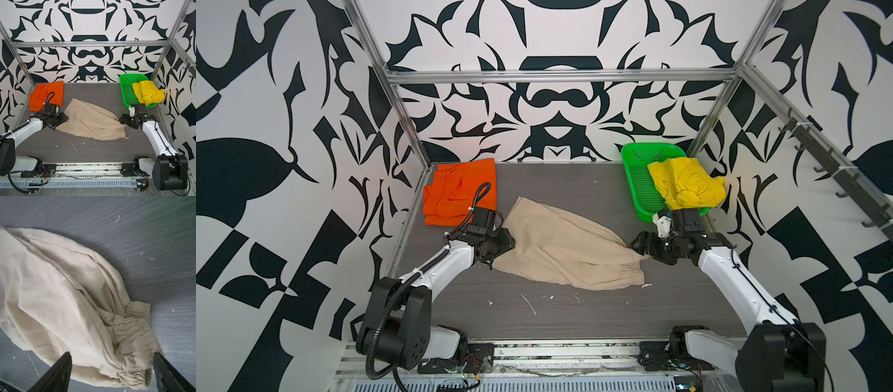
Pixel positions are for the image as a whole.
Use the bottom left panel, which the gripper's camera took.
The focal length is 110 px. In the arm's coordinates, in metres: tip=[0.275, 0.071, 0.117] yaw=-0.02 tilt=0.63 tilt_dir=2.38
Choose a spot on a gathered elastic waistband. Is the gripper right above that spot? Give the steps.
Gathered elastic waistband: pixel (137, 312)
Going straight down, the gripper lands at: (131, 333)
Error right in the picture ~ 0.000 m
Error up in the picture ~ 0.021 m
Picture right, in the arm's axes = (cos(yaw), sin(yaw)) = (cos(-0.02), sin(-0.02)) = (1.000, -0.020)
Picture up, in the arm's axes = (-sin(yaw), cos(yaw)) = (0.020, 1.000)
Move = error right * picture right + error up * picture up = 0.000 * (1.000, -0.020) + 0.021 * (0.020, 1.000) = (0.000, 0.021) m
Goal = tip + move = (0.275, 0.071) + (0.000, 0.021) = (0.275, 0.092) m
Distance to move = sqrt(0.000**2 + 0.021**2) = 0.021 m
Lined up (within 0.02 m)? 0.021 >= 0.02, so no
